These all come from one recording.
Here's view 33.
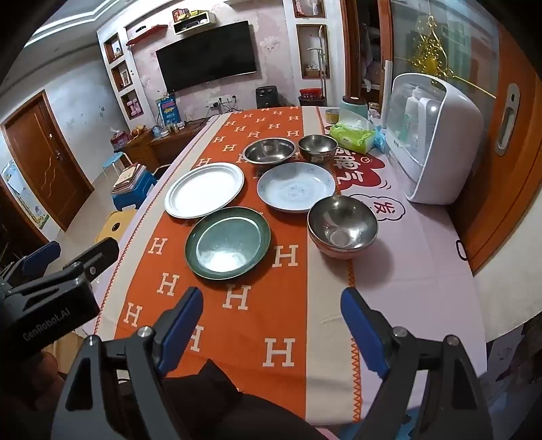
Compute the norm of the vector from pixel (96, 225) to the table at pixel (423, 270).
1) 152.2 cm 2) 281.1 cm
2
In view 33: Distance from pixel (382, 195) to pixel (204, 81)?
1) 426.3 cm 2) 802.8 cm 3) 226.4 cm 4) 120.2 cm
3
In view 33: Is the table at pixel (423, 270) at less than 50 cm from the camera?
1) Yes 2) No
1
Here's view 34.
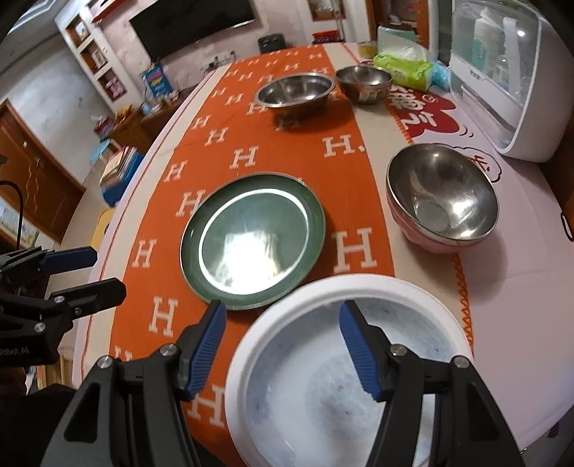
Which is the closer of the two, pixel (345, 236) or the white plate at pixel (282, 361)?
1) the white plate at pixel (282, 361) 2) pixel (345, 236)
1
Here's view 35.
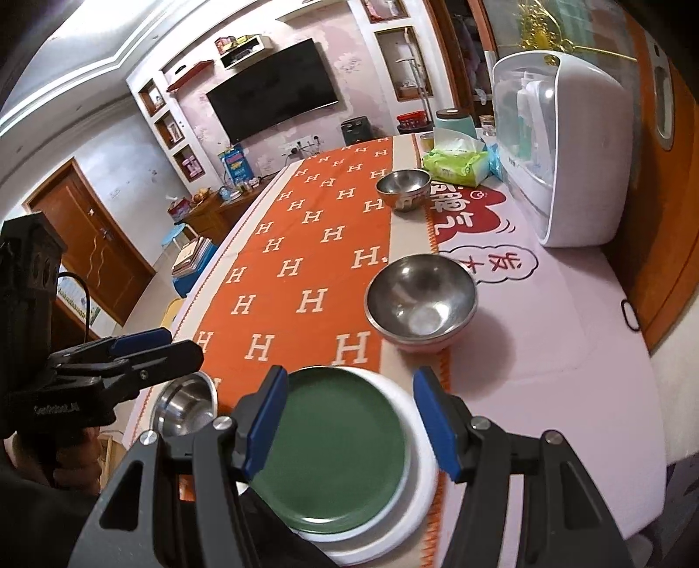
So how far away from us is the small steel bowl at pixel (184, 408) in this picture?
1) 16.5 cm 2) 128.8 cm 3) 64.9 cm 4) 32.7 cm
4
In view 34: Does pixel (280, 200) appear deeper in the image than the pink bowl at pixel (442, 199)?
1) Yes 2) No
1
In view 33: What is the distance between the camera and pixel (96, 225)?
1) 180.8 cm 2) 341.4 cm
1
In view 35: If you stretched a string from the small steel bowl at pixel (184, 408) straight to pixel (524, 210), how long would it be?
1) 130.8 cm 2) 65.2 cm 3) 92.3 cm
2
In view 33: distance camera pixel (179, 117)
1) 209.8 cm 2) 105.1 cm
1
